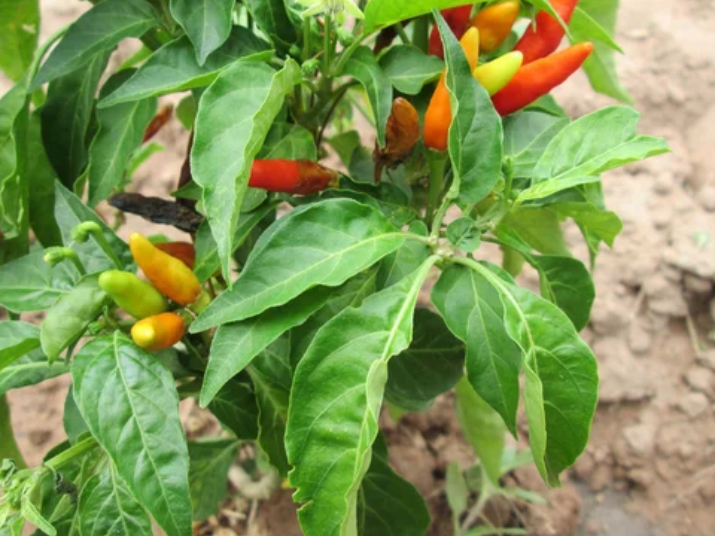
Range to the unripe pepper at (443,97) in centimeters?

Around 36.4 centimeters.

Checking: how far is the green chili pepper at (133,294) from my camera right now in centimeters?

Around 36.1 centimeters.

I want to know how far the red chili pepper at (548,26) is from the camera. (in centimeters)

Around 38.9 centimeters.

Please report the distance between the lens and the yellow chili pepper at (164,271). (in centimeters)

Around 36.7 centimeters.

the depth at the point at (562,417) in centimeters?

Around 33.9 centimeters.

